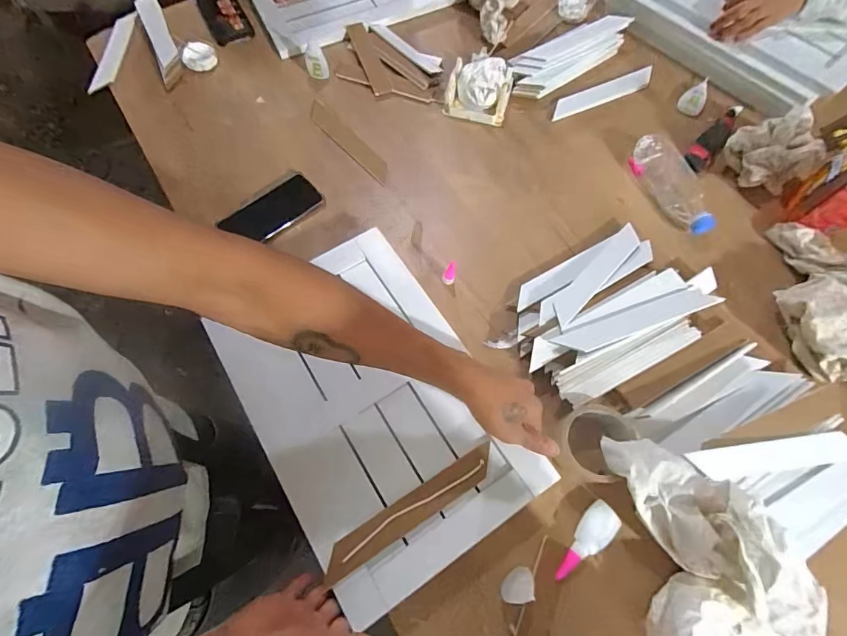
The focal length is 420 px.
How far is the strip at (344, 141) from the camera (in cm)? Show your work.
Edge pixels: (311, 106), (386, 178)
True size ≈ 18.6 cm
Apparent size = √((386 − 311)² + (178 − 106)²) = 104 px
Distance from the camera = focal length × true size ÷ apparent size = 420 × 18.6 ÷ 104 = 75.1 cm
